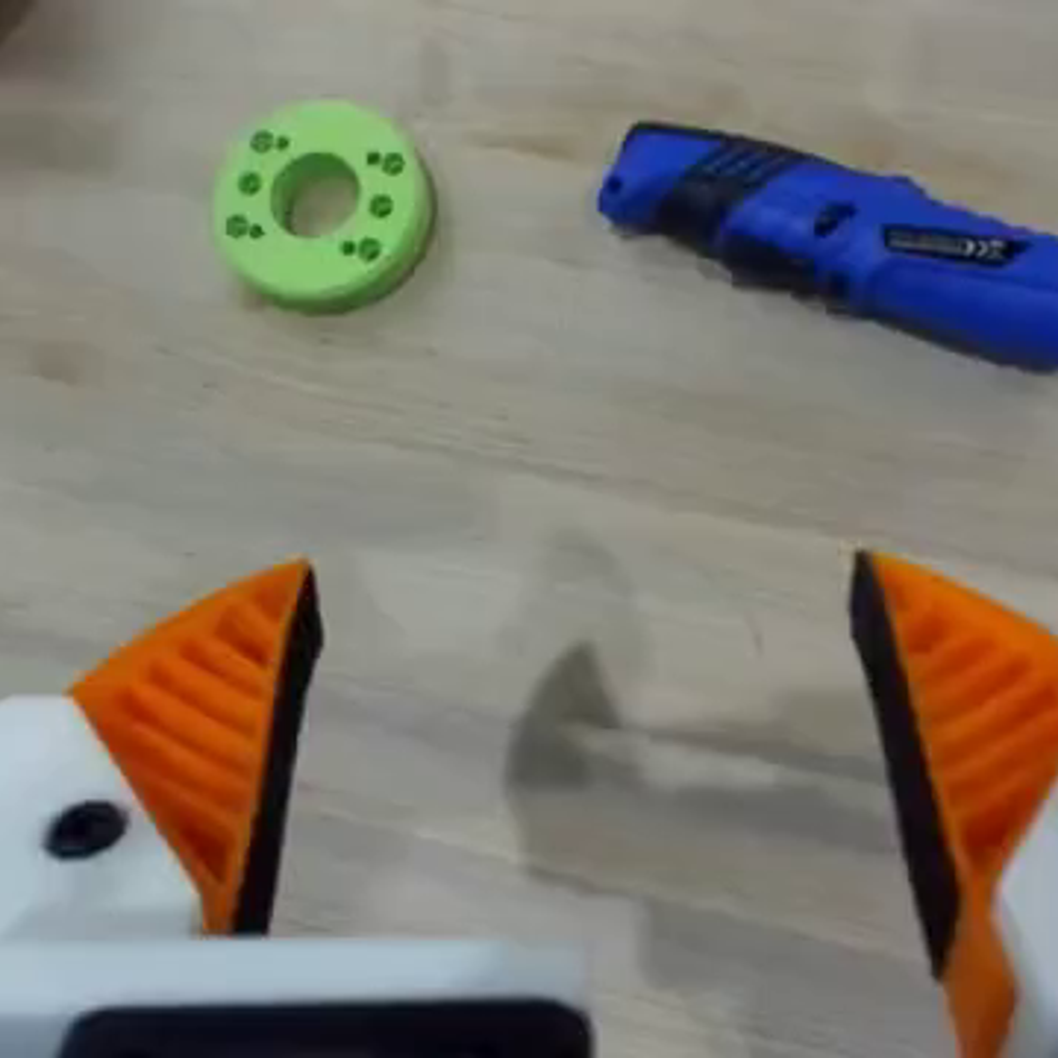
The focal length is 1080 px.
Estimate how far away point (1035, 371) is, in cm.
41.5
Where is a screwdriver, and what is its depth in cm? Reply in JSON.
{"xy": [833, 233], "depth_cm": 39.7}
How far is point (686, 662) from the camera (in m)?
0.414
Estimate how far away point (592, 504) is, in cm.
42.9
